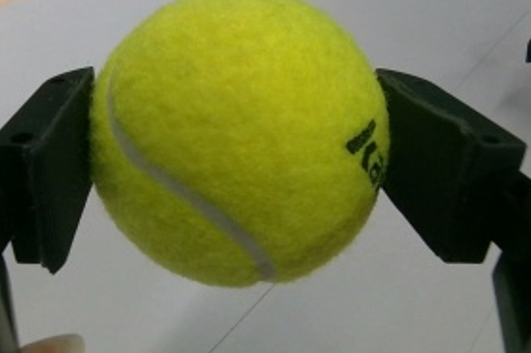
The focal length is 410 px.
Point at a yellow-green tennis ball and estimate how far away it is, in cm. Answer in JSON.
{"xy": [241, 116], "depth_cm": 6.0}
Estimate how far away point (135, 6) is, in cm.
35.2
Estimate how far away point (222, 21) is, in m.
0.066
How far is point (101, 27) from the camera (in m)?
0.332
